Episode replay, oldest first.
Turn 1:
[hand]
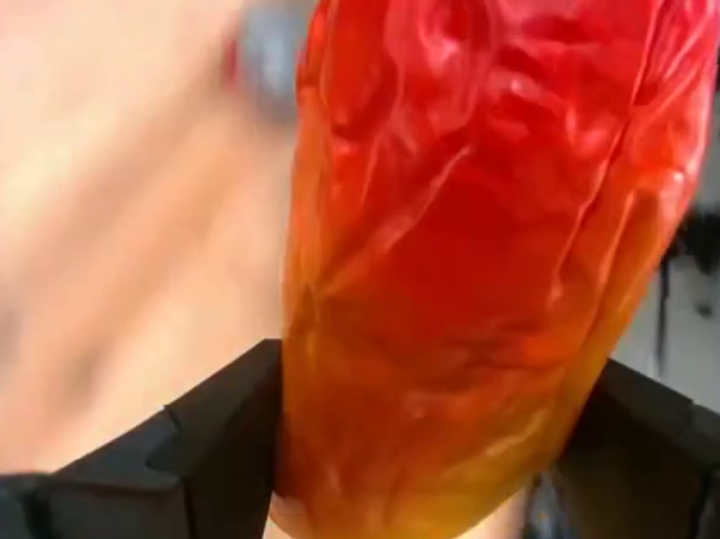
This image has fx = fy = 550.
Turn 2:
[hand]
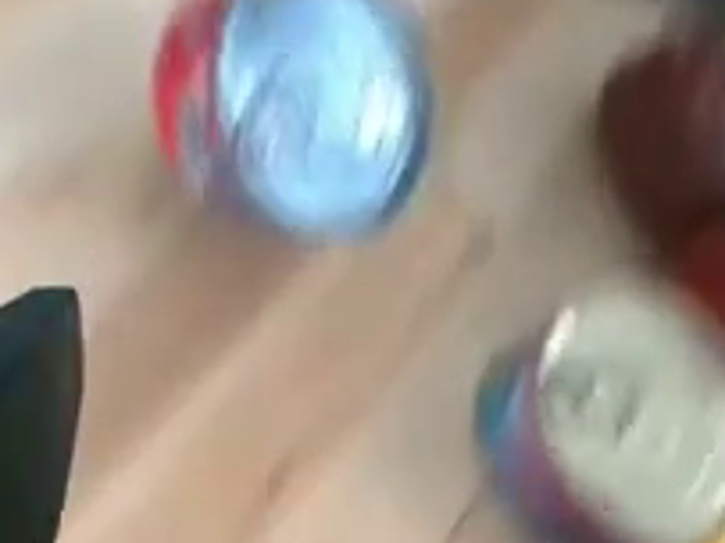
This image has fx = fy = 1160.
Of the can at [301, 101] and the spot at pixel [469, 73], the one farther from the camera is the spot at pixel [469, 73].
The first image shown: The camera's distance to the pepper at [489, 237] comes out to 0.07 m.
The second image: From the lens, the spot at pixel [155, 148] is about 0.38 m away.
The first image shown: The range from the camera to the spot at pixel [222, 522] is 0.07 m.
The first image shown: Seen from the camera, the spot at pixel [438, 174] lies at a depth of 0.06 m.
